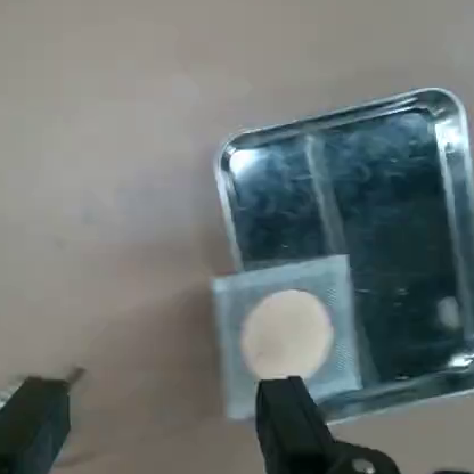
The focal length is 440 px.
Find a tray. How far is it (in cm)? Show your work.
Position in the image: (341, 116)
Opposite edges: (333, 111), (396, 404)
Apparent size = √((396 - 333)² + (404 - 111)²) = 300 px
Physical size ≈ 26.1 cm
Distance from the camera = focal length × physical size / apparent size = 440 × 26.1 / 300 = 38.3 cm
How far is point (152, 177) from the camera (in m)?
0.378
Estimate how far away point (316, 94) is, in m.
0.369
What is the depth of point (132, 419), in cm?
40.6
